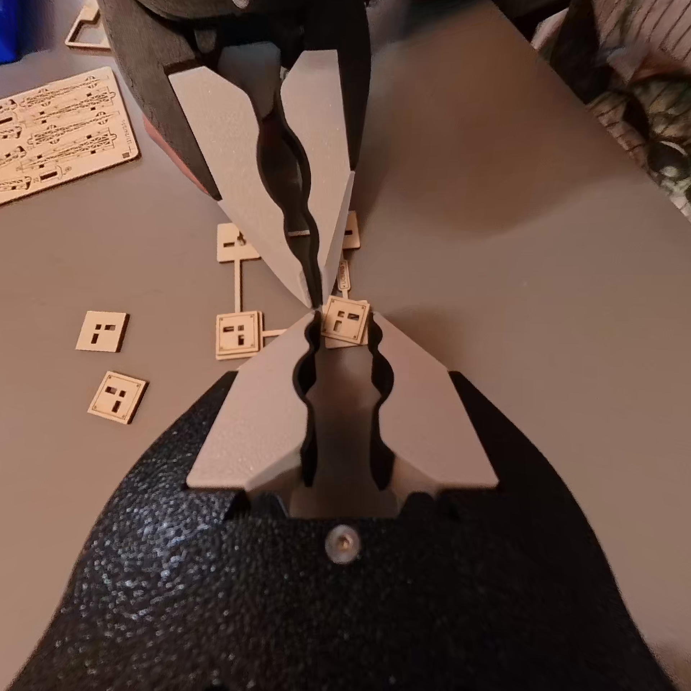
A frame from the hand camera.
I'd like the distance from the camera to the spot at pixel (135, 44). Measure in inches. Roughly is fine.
Maybe 4 in.
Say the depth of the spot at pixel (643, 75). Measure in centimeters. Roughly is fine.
Approximately 18 cm.
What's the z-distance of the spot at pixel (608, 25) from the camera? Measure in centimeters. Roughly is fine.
Somewhere near 18 cm.
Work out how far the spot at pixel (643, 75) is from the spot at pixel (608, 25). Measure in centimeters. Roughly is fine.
They're about 4 cm apart.
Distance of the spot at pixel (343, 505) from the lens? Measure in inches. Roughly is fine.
Around 5 in.
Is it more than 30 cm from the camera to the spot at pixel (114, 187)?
no
